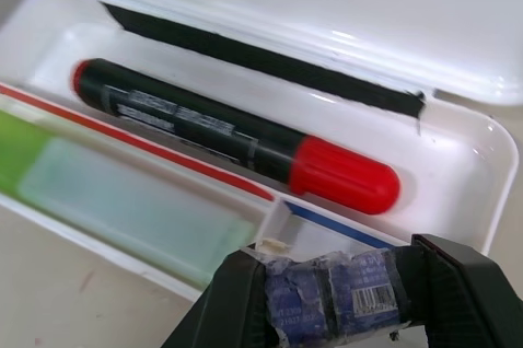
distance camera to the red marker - 147 millimetres
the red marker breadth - 17 millimetres
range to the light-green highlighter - 151 millimetres
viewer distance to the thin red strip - 151 millimetres
